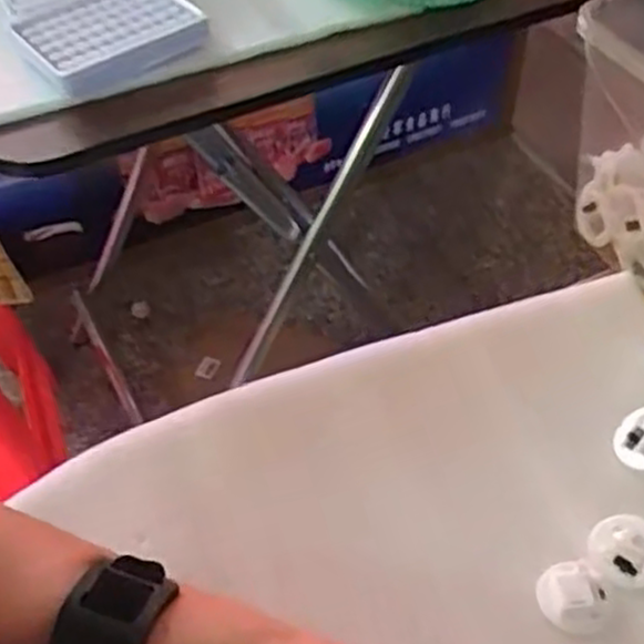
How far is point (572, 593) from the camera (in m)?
0.351
